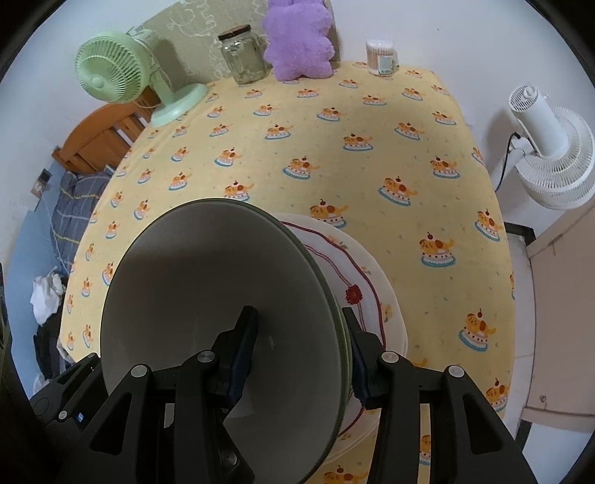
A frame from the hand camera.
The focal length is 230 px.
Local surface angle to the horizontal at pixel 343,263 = 14 deg
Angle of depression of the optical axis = 62 deg
